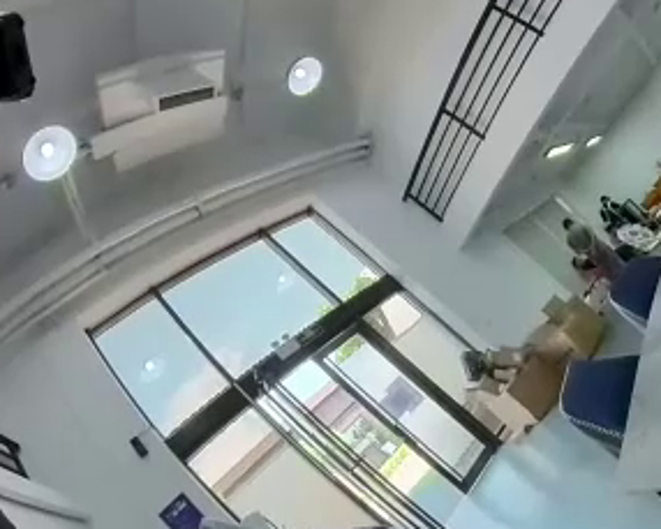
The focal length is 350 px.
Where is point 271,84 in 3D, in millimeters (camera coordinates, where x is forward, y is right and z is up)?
(5155, -903, 2488)

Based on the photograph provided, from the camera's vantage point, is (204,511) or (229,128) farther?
(229,128)

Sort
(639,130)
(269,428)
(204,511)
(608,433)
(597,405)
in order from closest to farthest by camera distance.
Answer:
(608,433)
(597,405)
(204,511)
(269,428)
(639,130)

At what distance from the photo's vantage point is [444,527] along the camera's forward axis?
2.804 m

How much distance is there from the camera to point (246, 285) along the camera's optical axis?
15.842 feet

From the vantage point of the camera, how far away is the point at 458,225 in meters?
5.403

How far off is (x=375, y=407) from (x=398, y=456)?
2.039 ft

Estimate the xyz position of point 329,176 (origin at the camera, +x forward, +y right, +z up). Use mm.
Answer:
(6047, -46, 1409)

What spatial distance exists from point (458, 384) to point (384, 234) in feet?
8.091

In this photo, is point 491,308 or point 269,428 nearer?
point 269,428

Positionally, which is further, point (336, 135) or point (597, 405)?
point (336, 135)

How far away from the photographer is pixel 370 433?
3.574 m

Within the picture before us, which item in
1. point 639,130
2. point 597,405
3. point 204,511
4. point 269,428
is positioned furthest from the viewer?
point 639,130

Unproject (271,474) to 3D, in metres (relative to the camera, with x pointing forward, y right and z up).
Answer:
(3.268, -0.729, -2.045)

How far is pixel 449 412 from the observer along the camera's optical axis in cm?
377.0

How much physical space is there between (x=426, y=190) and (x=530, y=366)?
130.70 inches

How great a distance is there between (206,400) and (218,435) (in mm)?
394

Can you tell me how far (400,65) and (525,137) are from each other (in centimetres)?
205.1

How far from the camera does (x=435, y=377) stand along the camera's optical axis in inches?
161.02

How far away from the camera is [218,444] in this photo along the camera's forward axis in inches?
135.65

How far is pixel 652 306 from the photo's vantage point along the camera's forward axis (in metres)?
0.669

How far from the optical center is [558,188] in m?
5.892

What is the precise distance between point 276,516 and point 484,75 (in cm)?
557.0
